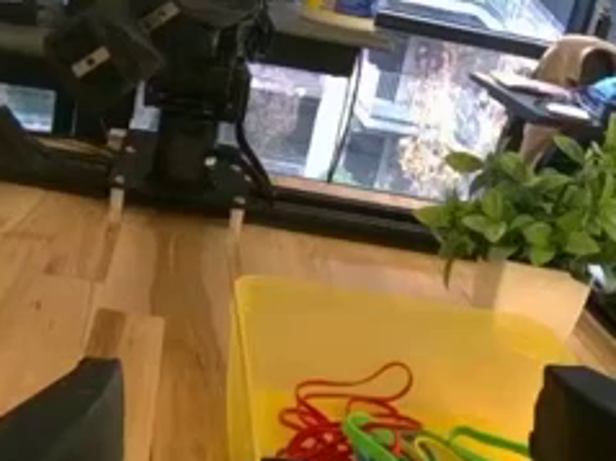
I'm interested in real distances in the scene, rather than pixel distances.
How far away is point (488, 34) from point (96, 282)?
10.690 feet

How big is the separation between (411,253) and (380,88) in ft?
9.292

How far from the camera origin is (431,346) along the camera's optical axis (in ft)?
1.616

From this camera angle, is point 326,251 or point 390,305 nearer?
point 390,305

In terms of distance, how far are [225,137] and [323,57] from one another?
37.3cm

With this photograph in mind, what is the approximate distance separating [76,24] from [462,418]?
0.362 metres

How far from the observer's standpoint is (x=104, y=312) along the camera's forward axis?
532 mm

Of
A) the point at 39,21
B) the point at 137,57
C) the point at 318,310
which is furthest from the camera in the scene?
the point at 39,21

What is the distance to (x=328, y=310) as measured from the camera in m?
0.477

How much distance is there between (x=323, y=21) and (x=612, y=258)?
68.1 centimetres

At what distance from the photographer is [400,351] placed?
0.491 metres

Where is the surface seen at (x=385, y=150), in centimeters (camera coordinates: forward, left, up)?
(359.3, -32.1, 33.9)

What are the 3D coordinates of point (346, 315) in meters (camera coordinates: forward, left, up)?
(0.480, -0.021, -0.049)

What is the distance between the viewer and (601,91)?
2915 mm

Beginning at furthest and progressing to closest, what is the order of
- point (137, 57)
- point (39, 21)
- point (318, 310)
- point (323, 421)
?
point (39, 21) → point (137, 57) → point (318, 310) → point (323, 421)

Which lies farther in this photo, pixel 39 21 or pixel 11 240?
pixel 39 21

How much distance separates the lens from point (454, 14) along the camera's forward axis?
3.618m

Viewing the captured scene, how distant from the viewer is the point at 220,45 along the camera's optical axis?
0.676m

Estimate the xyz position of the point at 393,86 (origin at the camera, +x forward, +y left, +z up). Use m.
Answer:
(3.543, -0.349, 0.603)

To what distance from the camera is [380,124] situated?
3.569m

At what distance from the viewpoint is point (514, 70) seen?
3570mm

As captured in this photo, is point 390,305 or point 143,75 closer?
point 390,305

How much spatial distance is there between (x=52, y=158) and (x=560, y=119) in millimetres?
1917
